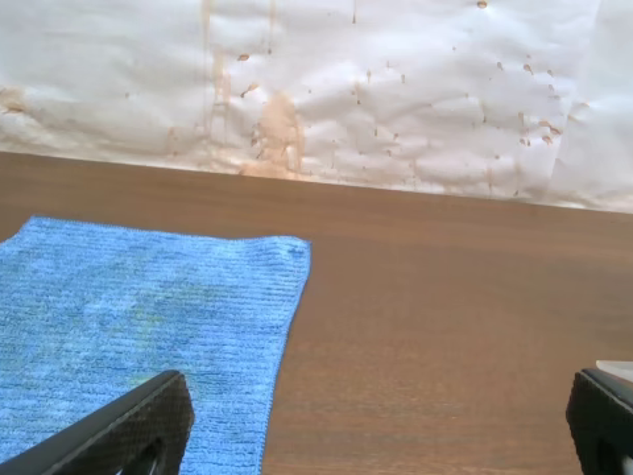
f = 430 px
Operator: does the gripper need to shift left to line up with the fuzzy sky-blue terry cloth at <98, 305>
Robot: Yes
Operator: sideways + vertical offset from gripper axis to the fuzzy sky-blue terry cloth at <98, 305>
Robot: You'd move 9.3 inches to the left and 5.1 inches down.
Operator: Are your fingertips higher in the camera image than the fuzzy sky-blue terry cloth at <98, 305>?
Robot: No.
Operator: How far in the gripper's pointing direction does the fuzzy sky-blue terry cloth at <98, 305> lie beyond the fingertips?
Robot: Looks like 7.9 inches.
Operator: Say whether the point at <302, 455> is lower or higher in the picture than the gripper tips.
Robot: The point at <302, 455> is lower in the picture.
